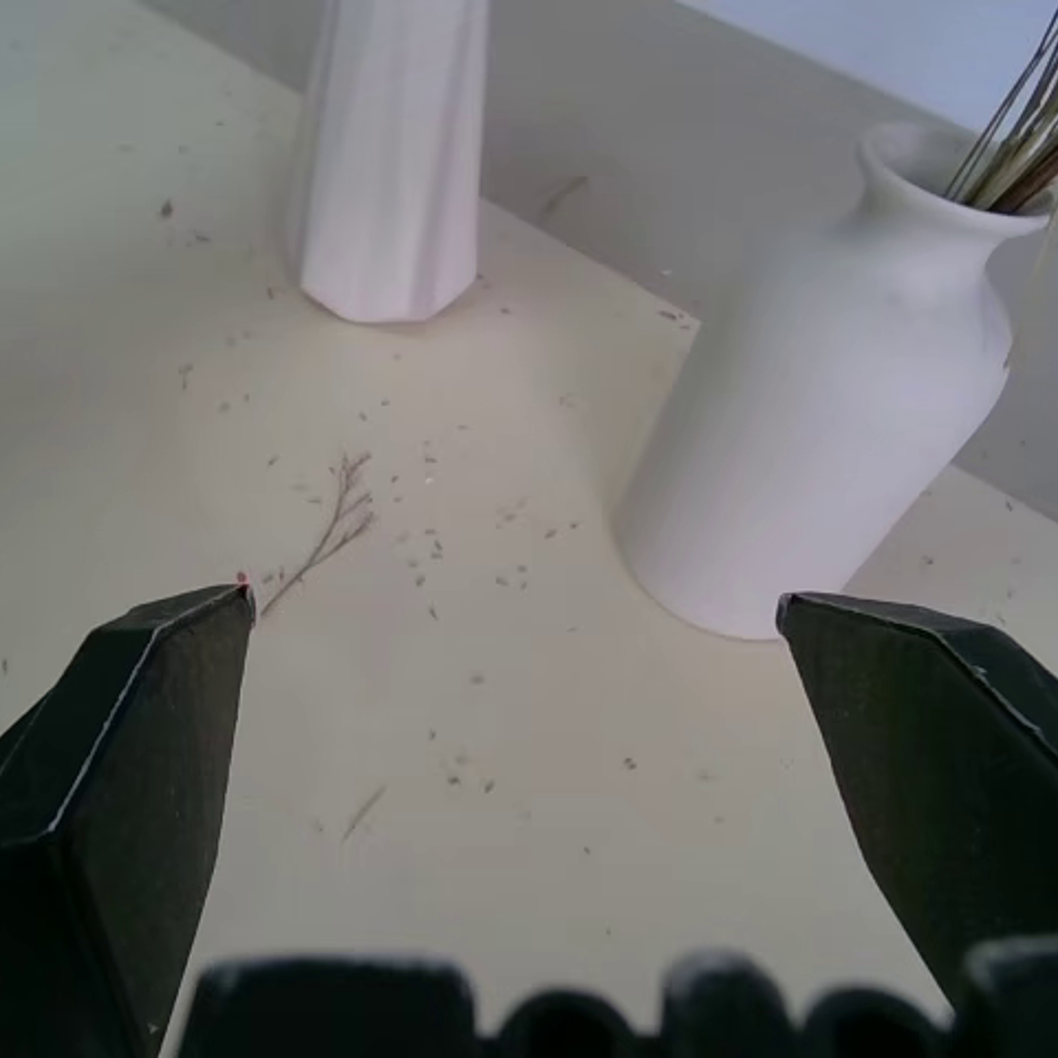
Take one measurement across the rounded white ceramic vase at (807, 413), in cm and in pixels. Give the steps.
Physical size ≈ 13.5 cm
Endpoints: (653, 596), (979, 211)
Apparent size = √((979 - 653)² + (596 - 211)²) = 504 px
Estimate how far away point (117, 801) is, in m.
0.065
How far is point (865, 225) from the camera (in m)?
0.197
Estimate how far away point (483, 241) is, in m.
0.394
